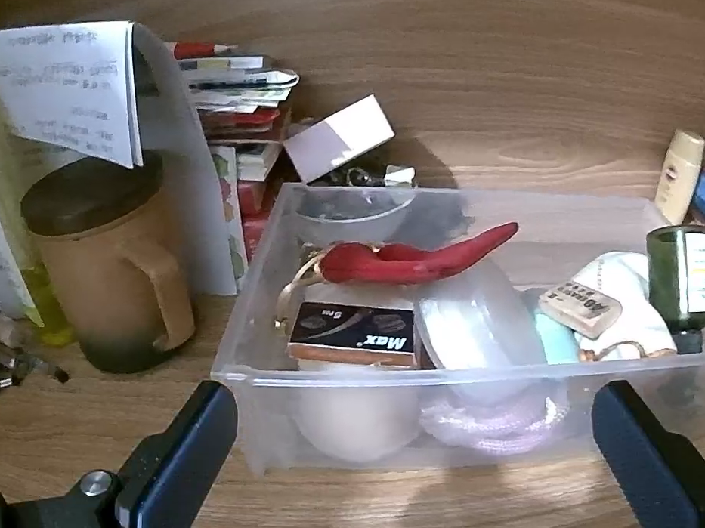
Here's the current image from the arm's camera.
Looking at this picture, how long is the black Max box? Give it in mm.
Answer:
47 millimetres.
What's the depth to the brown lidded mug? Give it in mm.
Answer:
190 millimetres.
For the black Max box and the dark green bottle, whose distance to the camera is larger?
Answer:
The dark green bottle.
